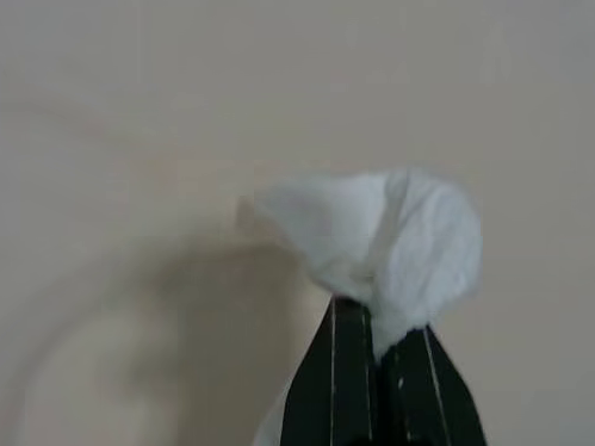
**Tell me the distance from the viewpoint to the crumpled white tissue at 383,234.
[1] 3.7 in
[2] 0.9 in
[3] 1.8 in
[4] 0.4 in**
[1] 3.7 in

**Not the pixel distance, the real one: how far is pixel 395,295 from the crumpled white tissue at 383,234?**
0.6 in

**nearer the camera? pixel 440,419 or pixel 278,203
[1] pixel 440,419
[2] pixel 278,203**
[1] pixel 440,419

